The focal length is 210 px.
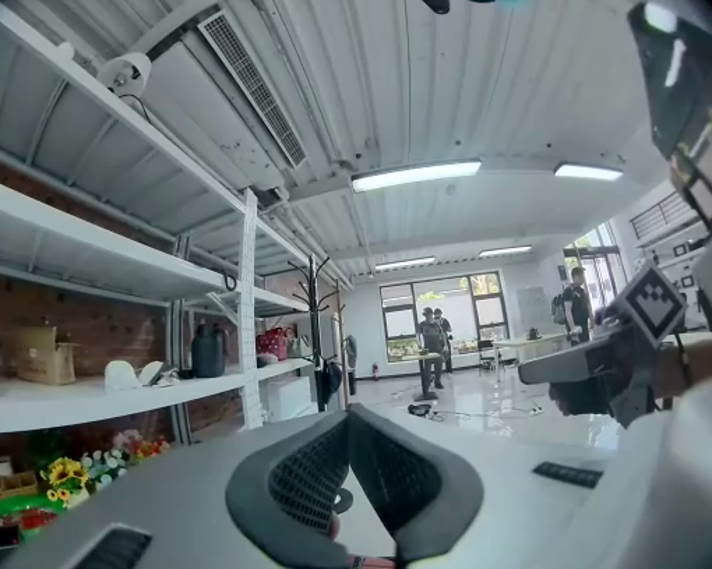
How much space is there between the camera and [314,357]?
1275 mm

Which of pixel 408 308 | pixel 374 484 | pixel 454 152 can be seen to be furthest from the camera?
pixel 408 308

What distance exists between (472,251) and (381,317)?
285.3cm

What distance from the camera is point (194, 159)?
1.181m

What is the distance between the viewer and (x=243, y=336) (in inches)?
33.18

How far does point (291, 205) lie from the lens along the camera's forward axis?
88.04 inches

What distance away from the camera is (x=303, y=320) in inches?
106.27

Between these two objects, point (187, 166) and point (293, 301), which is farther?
point (293, 301)

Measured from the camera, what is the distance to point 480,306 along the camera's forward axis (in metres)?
5.274

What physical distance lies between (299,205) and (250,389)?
2367 millimetres

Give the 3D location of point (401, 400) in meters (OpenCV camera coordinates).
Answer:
(0.785, 1.946, 3.184)

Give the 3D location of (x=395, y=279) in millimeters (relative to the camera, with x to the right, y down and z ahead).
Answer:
(1066, -139, 5623)

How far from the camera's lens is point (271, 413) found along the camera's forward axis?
3.717ft

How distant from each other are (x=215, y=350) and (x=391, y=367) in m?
4.877

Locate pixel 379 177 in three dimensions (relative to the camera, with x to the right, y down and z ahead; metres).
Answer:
(0.204, -0.938, 1.773)

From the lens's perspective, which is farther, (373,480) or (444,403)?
(444,403)

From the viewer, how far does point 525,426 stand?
158.5cm

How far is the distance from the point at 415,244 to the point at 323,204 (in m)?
1.974

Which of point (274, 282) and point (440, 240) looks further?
point (440, 240)

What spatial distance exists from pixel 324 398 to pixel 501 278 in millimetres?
6004

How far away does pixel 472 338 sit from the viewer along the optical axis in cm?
505.7

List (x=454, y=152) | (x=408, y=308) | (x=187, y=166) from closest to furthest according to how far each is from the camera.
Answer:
(x=187, y=166) < (x=454, y=152) < (x=408, y=308)

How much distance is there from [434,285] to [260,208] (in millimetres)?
4693
